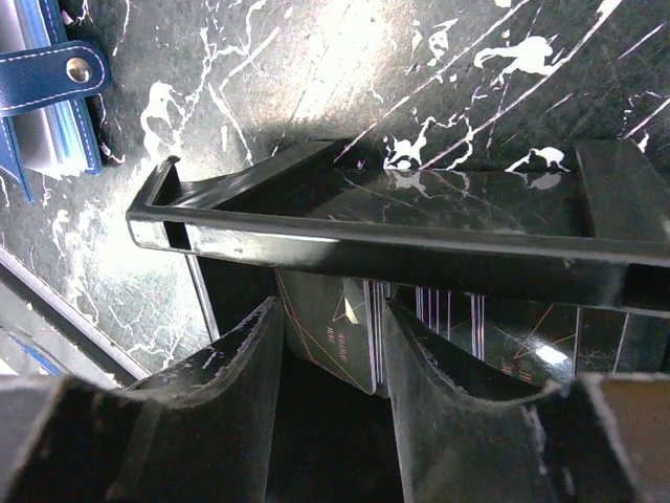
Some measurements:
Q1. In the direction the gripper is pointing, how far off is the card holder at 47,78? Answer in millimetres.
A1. 80

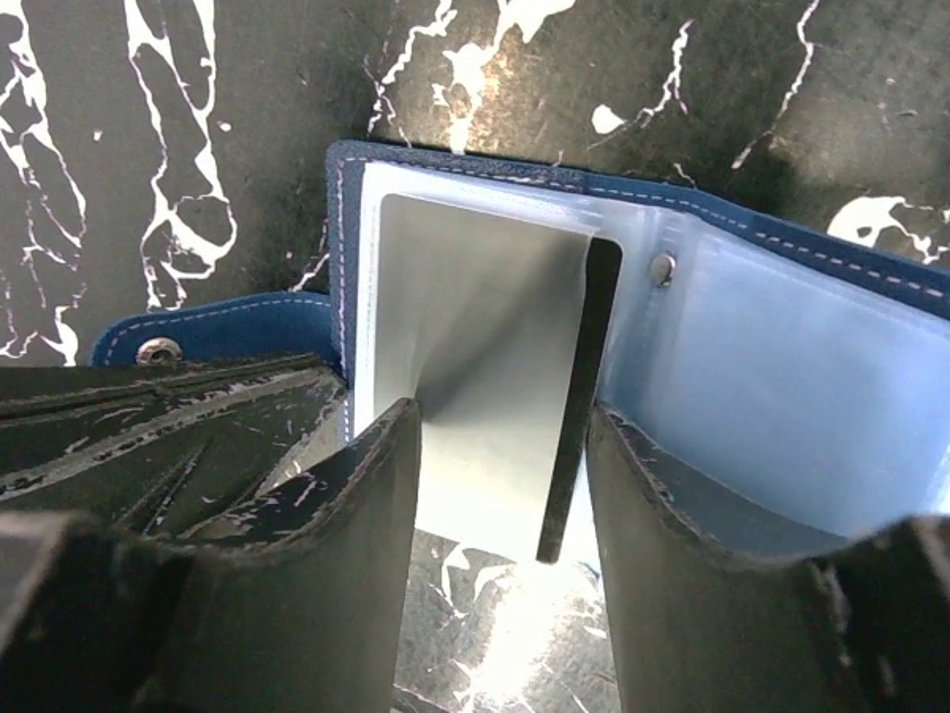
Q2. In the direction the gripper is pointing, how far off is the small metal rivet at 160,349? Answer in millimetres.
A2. 7

